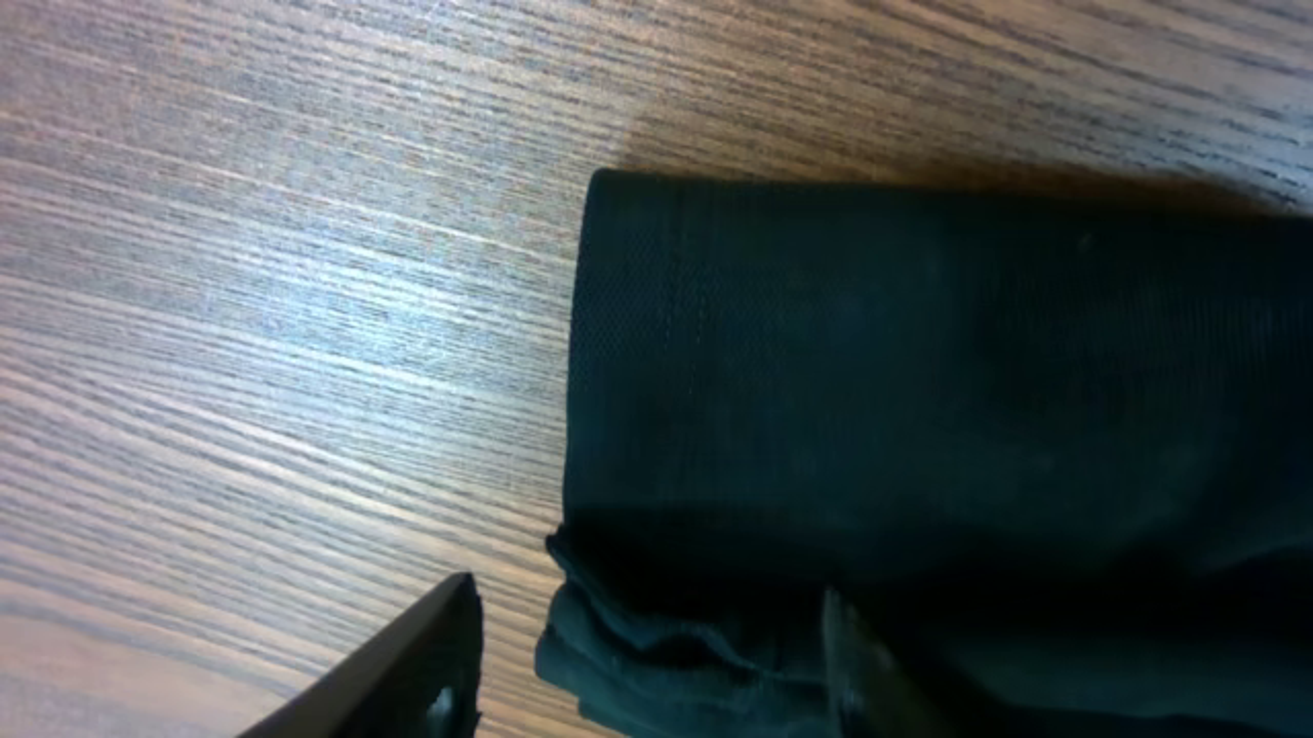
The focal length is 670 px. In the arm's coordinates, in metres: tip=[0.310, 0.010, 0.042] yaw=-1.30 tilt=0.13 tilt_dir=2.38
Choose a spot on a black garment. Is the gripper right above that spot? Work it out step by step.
Black garment: at (940, 402)
Going straight down, the gripper lands at: (676, 445)
Gap right in the image ≈ 0.046 m
Gap up in the image ≈ 0.014 m
Image right, in the arm's axes = (cos(yaw), sin(yaw)) = (cos(-1.30), sin(-1.30)) = (0.267, -0.964)
Image up, in the arm's axes = (-sin(yaw), cos(yaw)) = (0.964, 0.267)
Move = gap right × image right + gap up × image up = 0.046 × (0.267, -0.964) + 0.014 × (0.964, 0.267) = (0.026, -0.041) m
Goal = tip + move = (0.310, 0.010) + (0.026, -0.041) = (0.336, -0.031) m
Distance to move = √(0.026² + (-0.041)²) = 0.049 m
Lined up (within 0.02 m)? 0.049 ≥ 0.02, so no
